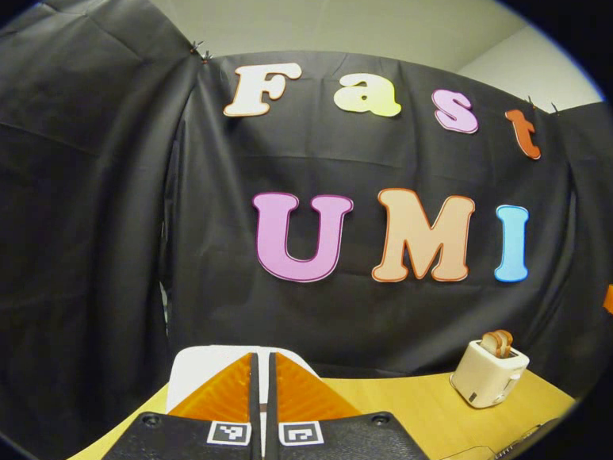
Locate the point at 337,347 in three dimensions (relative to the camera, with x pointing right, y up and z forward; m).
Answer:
(0.115, -0.434, 0.747)

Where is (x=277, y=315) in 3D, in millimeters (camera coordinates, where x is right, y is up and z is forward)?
(-88, -312, 769)

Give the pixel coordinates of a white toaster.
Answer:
[489, 373]

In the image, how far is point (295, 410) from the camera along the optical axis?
0.264ft

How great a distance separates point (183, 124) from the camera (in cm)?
74.0

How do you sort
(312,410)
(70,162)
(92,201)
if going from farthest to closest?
(92,201)
(70,162)
(312,410)

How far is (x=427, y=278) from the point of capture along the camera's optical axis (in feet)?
2.41

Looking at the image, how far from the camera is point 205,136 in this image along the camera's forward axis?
78.0 centimetres

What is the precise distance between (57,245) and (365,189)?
0.83 m

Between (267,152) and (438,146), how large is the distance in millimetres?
590

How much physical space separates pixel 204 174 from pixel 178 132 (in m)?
0.21

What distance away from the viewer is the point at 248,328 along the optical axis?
2.504 ft

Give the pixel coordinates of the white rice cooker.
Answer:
(204,365)

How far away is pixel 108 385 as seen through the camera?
42.6cm

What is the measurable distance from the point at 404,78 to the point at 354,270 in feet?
2.78

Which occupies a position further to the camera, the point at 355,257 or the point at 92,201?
the point at 355,257

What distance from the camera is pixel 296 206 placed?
783mm

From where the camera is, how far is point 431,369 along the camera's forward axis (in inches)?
27.95

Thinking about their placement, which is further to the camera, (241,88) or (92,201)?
(241,88)
